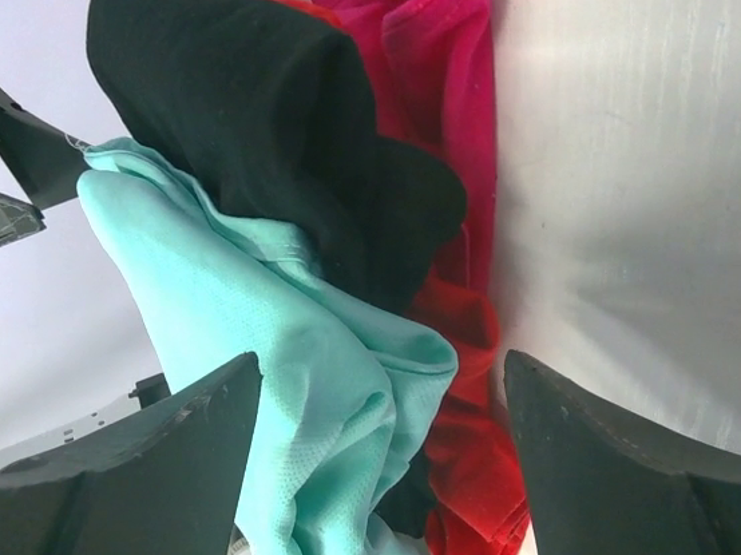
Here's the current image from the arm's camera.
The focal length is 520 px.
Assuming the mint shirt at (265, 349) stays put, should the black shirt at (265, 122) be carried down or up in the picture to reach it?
Down
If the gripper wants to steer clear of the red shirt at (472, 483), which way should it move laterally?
Left
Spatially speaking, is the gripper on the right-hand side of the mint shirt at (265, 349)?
Yes
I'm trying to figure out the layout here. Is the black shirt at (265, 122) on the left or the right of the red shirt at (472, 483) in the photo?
Left
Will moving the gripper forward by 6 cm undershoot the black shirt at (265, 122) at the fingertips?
No
